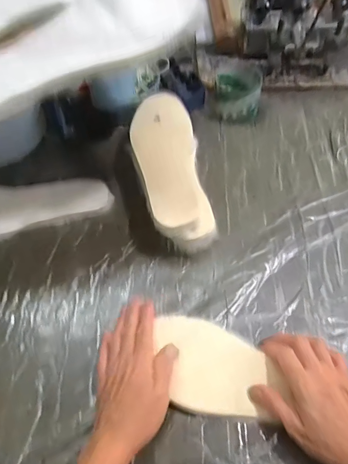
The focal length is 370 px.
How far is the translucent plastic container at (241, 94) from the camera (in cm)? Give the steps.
Edges: (238, 68), (238, 121)
Physical size: about 9.3 cm
Apparent size = 121 - 68 = 53 px
Distance from the camera = focal length * physical size / apparent size = 370 * 9.3 / 53 = 64.9 cm
